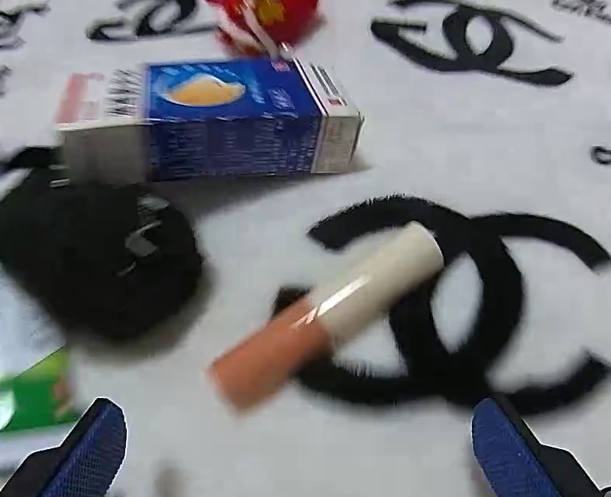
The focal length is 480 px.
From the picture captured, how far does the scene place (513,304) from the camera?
14.6 cm

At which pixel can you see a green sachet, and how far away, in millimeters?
[28, 386], 146 millimeters

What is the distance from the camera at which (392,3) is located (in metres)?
0.277

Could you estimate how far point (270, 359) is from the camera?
0.459 feet

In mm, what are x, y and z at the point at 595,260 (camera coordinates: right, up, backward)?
(107, -3, -152)

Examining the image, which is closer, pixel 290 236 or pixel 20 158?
pixel 290 236

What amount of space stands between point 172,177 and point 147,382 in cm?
7.7

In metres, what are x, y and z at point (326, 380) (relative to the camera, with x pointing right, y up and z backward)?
(0.006, -0.040, -0.139)

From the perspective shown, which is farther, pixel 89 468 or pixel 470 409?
pixel 470 409

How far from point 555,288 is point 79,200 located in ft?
0.544

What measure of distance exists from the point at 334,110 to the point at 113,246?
3.75 inches

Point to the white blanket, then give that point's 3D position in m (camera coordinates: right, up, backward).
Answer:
(568,147), at (0.120, 0.048, -0.190)

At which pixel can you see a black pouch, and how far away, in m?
[105, 256], 0.141 m

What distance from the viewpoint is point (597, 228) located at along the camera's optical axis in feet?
0.529

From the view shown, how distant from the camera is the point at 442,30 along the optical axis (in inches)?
10.01

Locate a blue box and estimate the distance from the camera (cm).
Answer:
(220, 124), 16.6 cm

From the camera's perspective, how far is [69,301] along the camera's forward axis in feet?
0.473

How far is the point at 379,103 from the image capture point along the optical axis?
0.216 metres

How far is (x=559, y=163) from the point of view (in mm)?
184

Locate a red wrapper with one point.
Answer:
[266,1]

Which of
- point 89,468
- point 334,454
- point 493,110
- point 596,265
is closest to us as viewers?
point 89,468

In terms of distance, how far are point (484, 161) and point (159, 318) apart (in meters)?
0.143
